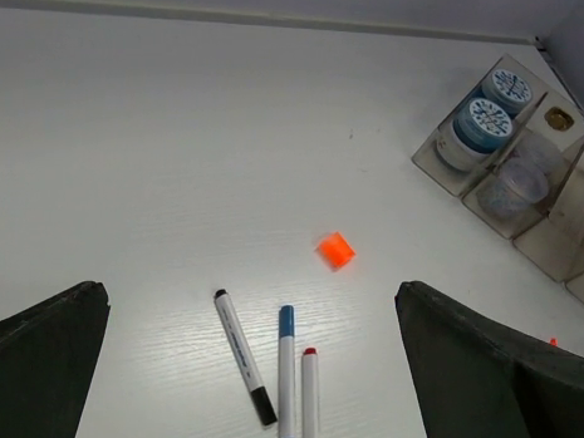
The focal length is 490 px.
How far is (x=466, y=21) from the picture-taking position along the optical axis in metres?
0.838

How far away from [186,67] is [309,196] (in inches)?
8.42

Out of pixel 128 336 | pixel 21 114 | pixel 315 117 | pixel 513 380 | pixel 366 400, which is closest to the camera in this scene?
pixel 513 380

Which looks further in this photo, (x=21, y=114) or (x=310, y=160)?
(x=310, y=160)

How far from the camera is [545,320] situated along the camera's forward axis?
555mm

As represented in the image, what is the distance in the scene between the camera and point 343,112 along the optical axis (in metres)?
0.626

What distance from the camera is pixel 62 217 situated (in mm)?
428

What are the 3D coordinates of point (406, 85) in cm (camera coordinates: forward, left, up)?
(69.8, -15.9, 18.5)

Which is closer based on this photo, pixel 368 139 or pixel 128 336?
pixel 128 336

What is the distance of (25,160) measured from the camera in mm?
446

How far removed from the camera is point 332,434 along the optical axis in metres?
0.407

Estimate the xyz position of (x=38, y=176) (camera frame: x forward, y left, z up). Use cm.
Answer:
(44.0, 23.3, 3.9)

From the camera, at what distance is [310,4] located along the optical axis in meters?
0.720

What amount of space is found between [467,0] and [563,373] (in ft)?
2.767

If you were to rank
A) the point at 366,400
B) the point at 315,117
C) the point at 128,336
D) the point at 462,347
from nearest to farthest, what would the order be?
the point at 462,347, the point at 128,336, the point at 366,400, the point at 315,117

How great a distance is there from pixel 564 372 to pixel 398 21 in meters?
0.801

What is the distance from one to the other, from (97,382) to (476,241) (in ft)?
1.431

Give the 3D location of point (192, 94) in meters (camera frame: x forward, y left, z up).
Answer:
(0.557, 0.113, 0.141)

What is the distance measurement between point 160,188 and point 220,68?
0.645 ft

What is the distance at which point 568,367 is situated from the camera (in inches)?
3.22

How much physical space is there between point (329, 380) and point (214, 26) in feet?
1.499

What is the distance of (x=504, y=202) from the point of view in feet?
1.919

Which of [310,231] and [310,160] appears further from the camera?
[310,160]
